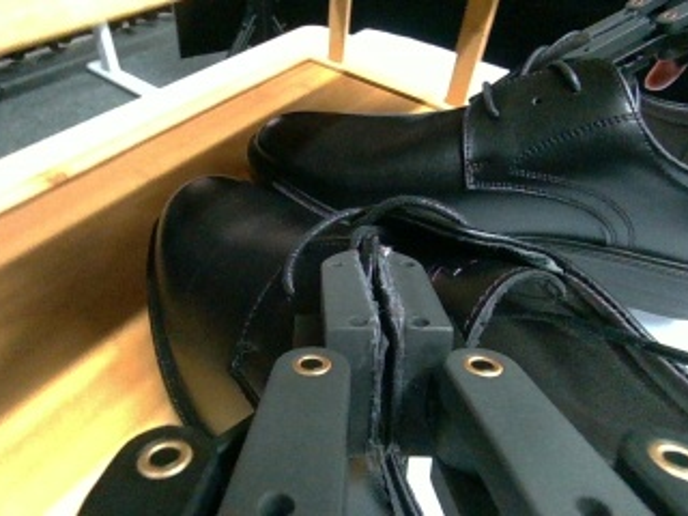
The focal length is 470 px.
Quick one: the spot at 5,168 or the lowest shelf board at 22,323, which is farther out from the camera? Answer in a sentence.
Between the lowest shelf board at 22,323 and the spot at 5,168, the more distant from the lens is the spot at 5,168.
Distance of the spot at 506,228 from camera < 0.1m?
No
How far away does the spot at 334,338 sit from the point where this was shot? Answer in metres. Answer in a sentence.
The range from the camera to the spot at 334,338 is 0.08m.
